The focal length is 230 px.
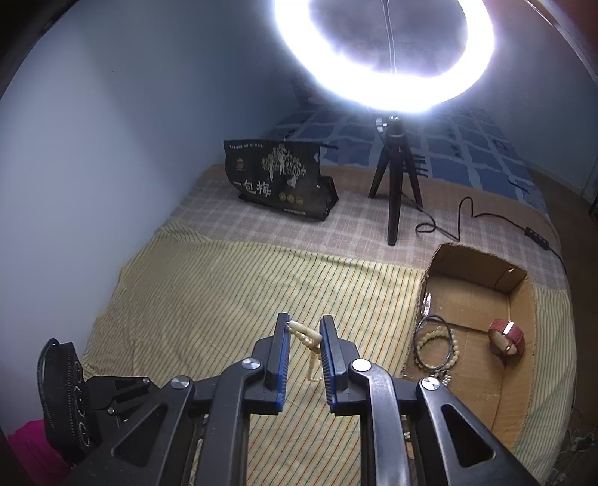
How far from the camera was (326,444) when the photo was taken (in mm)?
207

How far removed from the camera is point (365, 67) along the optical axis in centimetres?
20.1

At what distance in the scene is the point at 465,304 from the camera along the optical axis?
0.263 metres

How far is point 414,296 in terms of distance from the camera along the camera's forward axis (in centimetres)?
29.8

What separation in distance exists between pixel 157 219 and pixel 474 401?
0.746 meters

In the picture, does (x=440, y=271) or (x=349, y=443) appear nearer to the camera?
(x=349, y=443)

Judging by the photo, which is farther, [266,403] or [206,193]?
[206,193]

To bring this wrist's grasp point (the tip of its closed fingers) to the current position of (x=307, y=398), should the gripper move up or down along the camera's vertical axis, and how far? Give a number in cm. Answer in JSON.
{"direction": "down", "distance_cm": 13.4}

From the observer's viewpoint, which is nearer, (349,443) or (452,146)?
(349,443)

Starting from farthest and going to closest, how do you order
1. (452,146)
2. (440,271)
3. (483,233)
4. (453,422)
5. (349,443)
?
(452,146) → (483,233) → (440,271) → (349,443) → (453,422)

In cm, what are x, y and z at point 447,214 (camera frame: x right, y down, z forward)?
(28.4, -8.9, 37.6)

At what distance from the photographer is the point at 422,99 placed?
0.204 meters

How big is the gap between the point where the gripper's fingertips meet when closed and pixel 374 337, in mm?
187

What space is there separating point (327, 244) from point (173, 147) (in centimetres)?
49.1

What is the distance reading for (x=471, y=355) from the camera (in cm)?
22.2

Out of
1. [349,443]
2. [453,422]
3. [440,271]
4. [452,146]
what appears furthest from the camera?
[452,146]

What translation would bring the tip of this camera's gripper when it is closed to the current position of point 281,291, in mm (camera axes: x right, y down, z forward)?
(-32, 10, 219)

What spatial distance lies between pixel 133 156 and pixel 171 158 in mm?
119

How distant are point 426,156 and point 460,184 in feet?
0.558

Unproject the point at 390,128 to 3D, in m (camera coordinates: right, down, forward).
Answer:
(0.126, -0.187, 0.270)

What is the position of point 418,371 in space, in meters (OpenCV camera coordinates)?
(0.143, 0.136, 0.233)

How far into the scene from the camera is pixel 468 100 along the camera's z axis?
88.8 centimetres

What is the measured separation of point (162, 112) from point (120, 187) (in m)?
0.223

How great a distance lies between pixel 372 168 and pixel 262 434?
1.922ft

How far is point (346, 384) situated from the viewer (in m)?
0.072

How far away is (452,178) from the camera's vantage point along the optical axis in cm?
45.7

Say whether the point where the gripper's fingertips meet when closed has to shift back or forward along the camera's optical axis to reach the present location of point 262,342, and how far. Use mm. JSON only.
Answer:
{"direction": "back", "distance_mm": 33}
